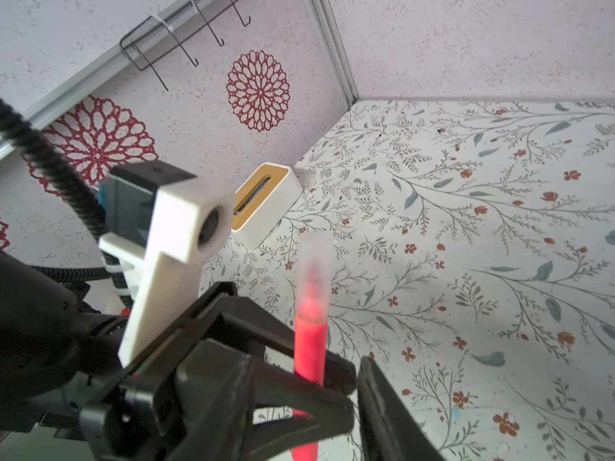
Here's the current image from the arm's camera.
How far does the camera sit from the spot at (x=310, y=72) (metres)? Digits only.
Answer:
0.695
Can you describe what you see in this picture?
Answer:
A black robotic gripper holds a pinkish-red, pen-like object upright over a white surface patterned with leaves and small orange-red flowers, with a white box and red lacy decorations in the background.
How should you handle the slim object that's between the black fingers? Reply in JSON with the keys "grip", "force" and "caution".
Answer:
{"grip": "hold it around the middle of its body", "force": "gentle but firm", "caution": "keep it steady and avoid knocking its translucent end"}
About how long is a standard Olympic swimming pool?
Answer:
A standard Olympic swimming pool is 50 metres long.
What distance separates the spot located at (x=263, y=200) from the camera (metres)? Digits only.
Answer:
0.526
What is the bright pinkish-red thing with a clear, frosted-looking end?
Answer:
It looks like a pen or marker with a translucent cap.
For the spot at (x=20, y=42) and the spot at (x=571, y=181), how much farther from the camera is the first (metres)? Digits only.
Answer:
0.073
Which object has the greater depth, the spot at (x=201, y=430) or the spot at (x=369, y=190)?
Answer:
spot at (x=369, y=190)
